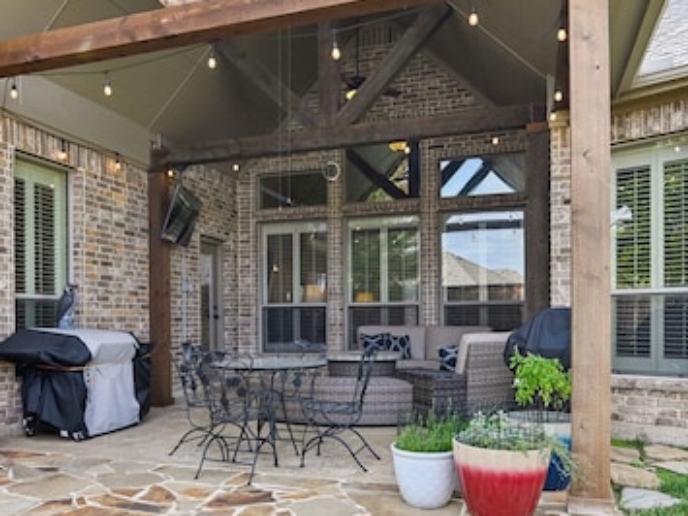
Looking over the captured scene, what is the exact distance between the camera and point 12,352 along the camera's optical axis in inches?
200

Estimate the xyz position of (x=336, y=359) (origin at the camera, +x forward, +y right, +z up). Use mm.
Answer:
(6232, -92, -1020)

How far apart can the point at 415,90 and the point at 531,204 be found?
3.37 m

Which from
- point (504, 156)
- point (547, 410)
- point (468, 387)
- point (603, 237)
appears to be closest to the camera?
point (603, 237)

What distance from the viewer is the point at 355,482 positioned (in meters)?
3.99

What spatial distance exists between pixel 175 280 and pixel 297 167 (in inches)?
119

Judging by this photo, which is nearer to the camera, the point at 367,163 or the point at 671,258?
the point at 671,258

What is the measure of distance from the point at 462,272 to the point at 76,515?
6975 millimetres

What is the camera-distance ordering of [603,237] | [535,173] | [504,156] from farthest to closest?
[504,156] → [535,173] → [603,237]

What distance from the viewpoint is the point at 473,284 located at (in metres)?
9.31

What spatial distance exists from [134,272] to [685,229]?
5.51 meters

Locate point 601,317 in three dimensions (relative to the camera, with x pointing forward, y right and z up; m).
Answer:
(3.52, 1.37, -0.33)

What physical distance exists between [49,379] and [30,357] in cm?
31

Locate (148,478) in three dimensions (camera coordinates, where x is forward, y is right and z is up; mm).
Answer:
(4009, -1308, -1467)

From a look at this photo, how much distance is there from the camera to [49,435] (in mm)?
5379

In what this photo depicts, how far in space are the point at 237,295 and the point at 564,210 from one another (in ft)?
18.3

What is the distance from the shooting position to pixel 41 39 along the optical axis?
4.71 meters

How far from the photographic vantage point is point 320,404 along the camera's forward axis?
4518 millimetres

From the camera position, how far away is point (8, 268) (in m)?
5.41

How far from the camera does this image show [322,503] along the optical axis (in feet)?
11.7

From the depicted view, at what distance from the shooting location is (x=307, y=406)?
16.0 feet

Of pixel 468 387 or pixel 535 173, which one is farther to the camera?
pixel 535 173
